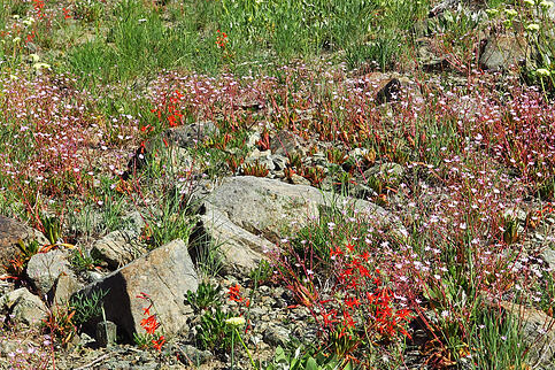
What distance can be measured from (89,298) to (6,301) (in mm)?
571

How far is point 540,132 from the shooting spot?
5.59 metres

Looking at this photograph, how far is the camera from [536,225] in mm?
4776

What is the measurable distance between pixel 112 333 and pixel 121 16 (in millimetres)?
6327

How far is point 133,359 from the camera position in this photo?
376 centimetres

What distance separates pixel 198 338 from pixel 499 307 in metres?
1.61

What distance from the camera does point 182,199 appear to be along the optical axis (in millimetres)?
5192

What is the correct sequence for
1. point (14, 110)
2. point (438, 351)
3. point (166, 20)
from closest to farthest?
1. point (438, 351)
2. point (14, 110)
3. point (166, 20)

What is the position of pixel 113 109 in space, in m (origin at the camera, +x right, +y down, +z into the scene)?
(-1.54, -0.70, 6.65)

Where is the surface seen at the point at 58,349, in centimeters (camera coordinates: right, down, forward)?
(-122, 91, 384)

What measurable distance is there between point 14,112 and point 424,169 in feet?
11.7

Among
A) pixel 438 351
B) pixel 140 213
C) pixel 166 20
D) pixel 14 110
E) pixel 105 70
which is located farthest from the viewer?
pixel 166 20

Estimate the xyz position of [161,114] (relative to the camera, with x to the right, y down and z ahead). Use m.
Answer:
(-1.06, -0.64, 6.46)

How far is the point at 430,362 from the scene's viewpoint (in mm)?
3698

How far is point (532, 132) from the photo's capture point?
18.1 ft

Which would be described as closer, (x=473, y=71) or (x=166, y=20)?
(x=473, y=71)

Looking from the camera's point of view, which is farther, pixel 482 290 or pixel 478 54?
pixel 478 54

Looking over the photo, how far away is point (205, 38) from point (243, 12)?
54 centimetres

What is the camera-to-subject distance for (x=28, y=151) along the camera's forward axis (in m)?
5.81

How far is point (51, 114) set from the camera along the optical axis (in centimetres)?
626

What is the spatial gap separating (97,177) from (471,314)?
10.2ft

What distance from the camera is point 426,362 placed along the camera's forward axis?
3.69 meters

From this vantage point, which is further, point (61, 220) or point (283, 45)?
point (283, 45)
